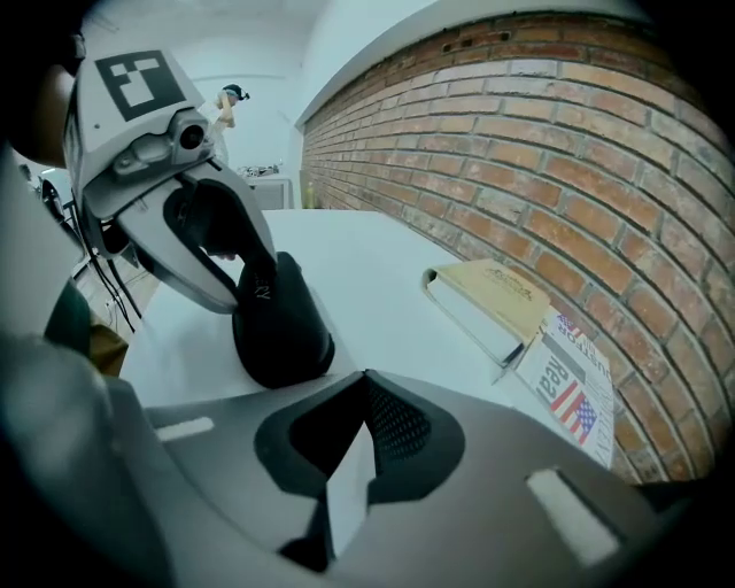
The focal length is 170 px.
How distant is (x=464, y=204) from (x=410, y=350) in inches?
15.36

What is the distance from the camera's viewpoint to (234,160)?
5.265 feet

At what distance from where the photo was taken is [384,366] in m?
0.153

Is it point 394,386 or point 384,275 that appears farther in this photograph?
point 384,275

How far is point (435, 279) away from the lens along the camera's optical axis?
24.0 cm

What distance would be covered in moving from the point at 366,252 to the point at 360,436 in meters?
0.303

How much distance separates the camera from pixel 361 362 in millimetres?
154

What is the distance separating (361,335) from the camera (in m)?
0.180

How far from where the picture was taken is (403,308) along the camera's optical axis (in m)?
0.225

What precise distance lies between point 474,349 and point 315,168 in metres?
1.868

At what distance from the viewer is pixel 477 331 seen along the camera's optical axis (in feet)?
0.618

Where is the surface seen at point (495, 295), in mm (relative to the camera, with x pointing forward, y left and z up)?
(203, -173, -11)

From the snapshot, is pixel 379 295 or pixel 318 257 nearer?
pixel 379 295

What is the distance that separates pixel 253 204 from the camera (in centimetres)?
12.2

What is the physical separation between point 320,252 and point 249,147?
2.630m

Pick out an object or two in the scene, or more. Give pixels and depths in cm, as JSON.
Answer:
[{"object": "case", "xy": [281, 327], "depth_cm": 10.5}]

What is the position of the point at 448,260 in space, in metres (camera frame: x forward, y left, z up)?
(0.392, -0.195, 0.067)

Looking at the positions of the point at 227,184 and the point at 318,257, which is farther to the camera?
the point at 318,257
